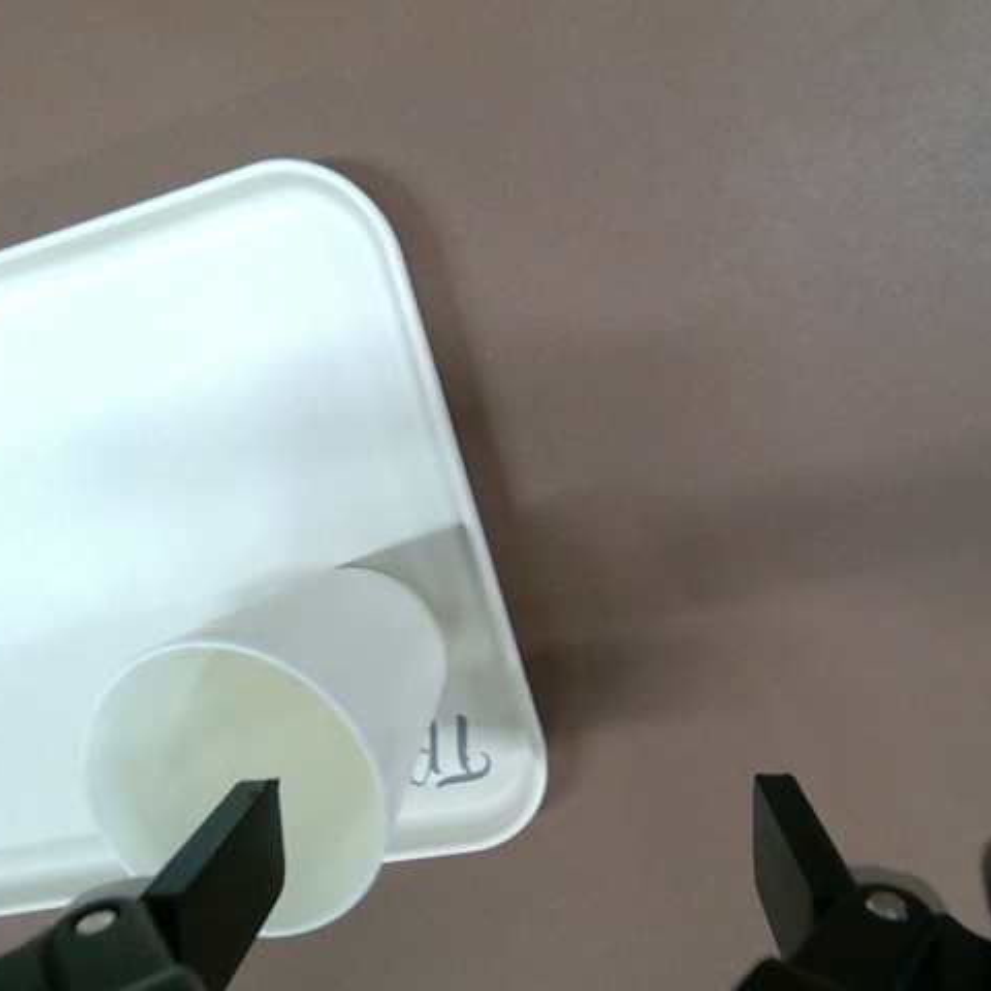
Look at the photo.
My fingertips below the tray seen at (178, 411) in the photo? yes
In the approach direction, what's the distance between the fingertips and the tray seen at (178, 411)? 9.7 centimetres
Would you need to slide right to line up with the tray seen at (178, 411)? no
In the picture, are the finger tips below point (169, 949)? no
